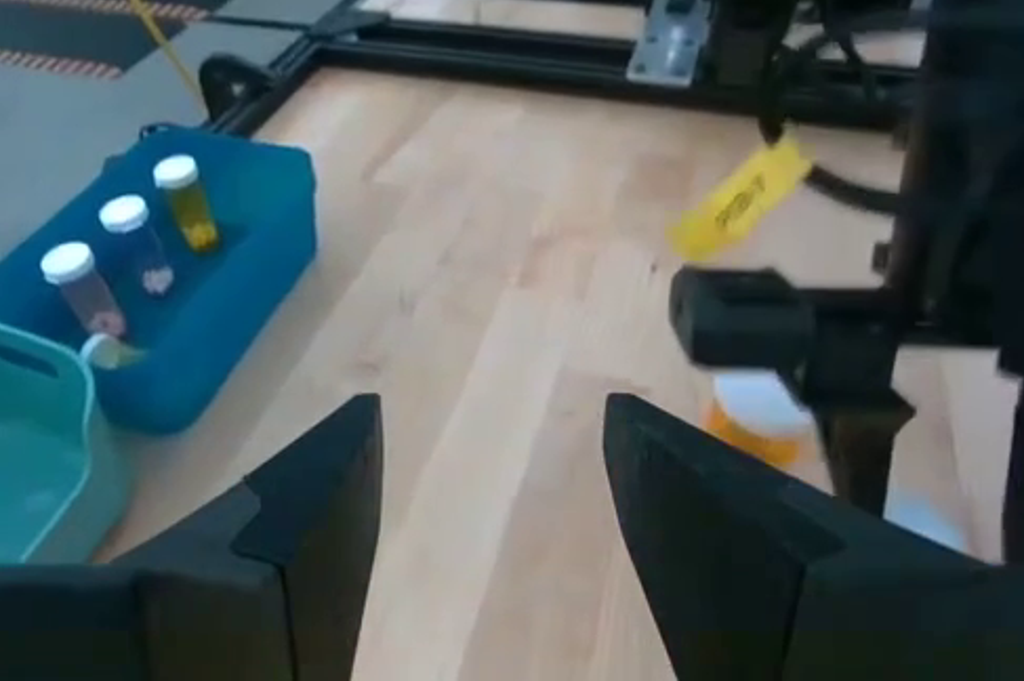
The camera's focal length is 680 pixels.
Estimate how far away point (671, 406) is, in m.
0.35
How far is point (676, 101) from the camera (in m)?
0.53
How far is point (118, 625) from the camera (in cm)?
3.6
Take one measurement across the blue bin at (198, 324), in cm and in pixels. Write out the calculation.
Physical size ≈ 13.7 cm
Edges: (80, 193), (261, 326)
Apparent size = sqrt((261 - 80)^2 + (326 - 193)^2) = 225 px
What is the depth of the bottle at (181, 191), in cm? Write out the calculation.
Physical size ≈ 6.4 cm
Edges: (171, 159), (200, 251)
Apparent size = sqrt((200 - 171)^2 + (251 - 159)^2) = 96 px
Distance from the camera = focal length * physical size / apparent size = 680 * 6.4 / 96 = 45.3 cm
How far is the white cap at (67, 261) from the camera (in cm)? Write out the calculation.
Physical size ≈ 2.6 cm
Edges: (42, 271), (91, 254)
Apparent size = sqrt((91 - 42)^2 + (271 - 254)^2) = 52 px
Distance from the camera = focal length * physical size / apparent size = 680 * 2.6 / 52 = 34.0 cm
